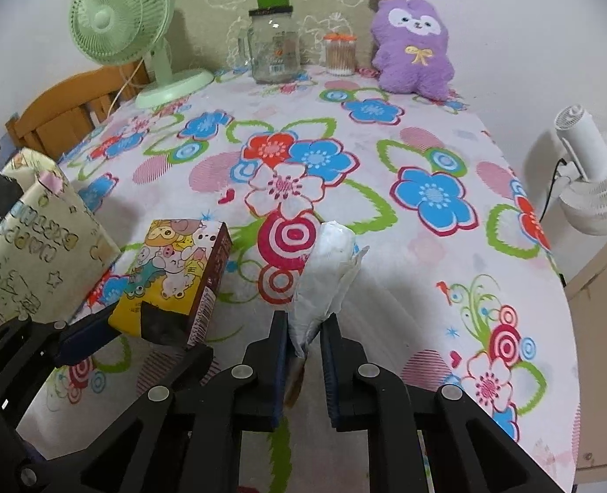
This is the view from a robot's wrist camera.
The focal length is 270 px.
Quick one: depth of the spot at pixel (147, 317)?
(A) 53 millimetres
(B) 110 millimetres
B
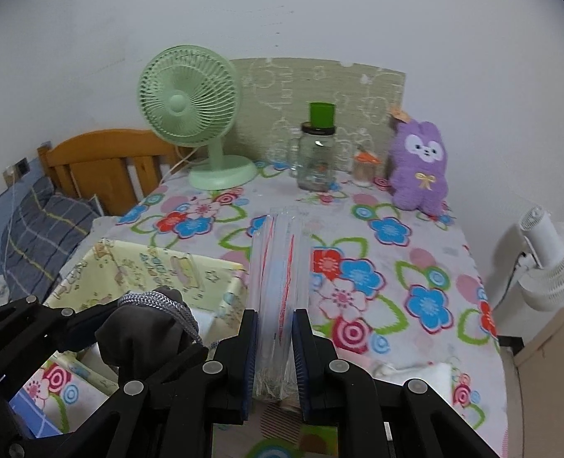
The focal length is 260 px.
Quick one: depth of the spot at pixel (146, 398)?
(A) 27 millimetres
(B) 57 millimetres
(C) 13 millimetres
B
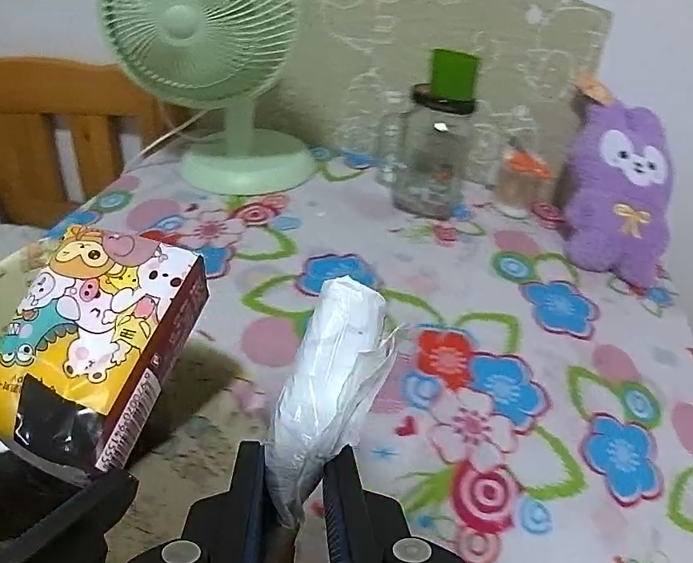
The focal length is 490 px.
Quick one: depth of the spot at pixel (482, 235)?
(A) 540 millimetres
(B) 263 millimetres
A
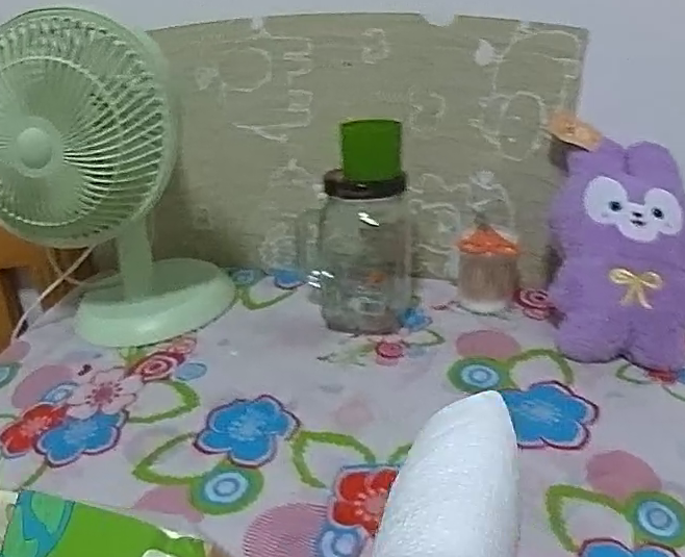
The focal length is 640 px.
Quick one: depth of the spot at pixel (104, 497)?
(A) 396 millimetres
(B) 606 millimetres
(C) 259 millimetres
A
